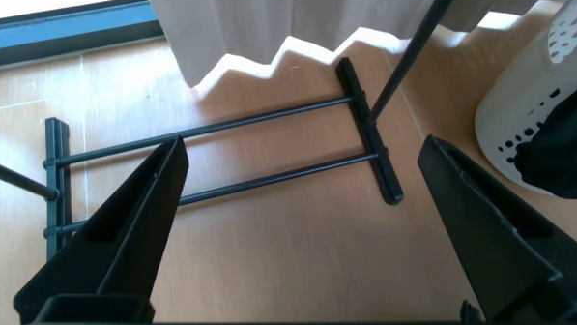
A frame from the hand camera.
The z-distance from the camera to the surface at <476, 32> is 98 cm.
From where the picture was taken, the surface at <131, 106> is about 83 cm away.
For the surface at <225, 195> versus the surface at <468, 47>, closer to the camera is the surface at <225, 195>.
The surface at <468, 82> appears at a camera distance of 91 cm.
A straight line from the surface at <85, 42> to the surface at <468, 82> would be 109 cm long.
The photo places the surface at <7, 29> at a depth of 85 cm.
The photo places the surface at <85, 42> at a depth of 87 cm.
